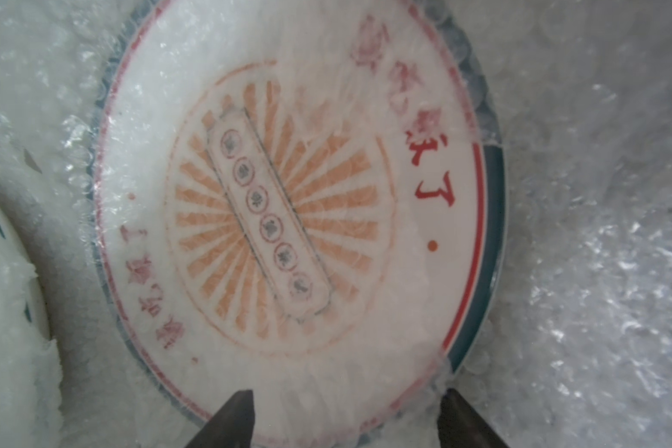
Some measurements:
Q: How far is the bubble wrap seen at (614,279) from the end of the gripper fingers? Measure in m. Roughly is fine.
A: I'd put it at 0.08 m.
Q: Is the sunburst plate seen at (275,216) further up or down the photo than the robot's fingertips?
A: In the photo, the sunburst plate seen at (275,216) appears further up.
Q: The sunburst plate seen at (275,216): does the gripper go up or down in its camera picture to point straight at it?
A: Up from the camera's view.
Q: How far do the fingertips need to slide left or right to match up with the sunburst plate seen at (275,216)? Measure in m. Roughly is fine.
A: Estimate: 0.03 m to the left.
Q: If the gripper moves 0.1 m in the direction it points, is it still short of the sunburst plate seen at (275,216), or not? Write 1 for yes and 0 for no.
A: 0
